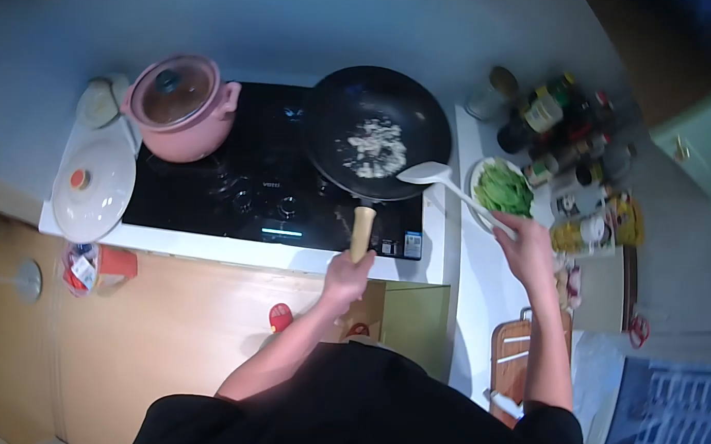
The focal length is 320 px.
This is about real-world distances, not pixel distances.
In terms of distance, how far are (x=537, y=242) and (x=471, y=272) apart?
33.8 centimetres

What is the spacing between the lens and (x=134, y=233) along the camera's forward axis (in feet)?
2.16

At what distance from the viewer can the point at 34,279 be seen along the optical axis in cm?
103.7

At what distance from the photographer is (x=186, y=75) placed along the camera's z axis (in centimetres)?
49.0

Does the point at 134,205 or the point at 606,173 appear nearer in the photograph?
the point at 134,205

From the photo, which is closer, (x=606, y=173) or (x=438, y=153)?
(x=438, y=153)

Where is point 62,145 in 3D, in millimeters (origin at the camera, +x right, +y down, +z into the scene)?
(-826, -244, 607)

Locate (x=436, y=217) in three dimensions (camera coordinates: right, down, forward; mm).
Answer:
(209, -13, 804)

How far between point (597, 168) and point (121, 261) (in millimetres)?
1816

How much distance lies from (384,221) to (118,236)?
681mm

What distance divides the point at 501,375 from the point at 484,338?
10.3cm

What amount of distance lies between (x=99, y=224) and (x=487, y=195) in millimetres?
964

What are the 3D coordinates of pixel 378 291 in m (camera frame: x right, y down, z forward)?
(0.108, 0.316, 1.441)

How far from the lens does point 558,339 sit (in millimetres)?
360

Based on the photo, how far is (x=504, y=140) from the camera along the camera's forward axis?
2.610 feet

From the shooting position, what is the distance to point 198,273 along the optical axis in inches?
50.32

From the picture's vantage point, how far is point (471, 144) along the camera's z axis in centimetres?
79.4

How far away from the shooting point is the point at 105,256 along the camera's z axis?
3.250ft

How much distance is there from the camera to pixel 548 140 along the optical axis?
2.517 ft

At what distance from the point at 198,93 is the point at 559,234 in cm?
95.6
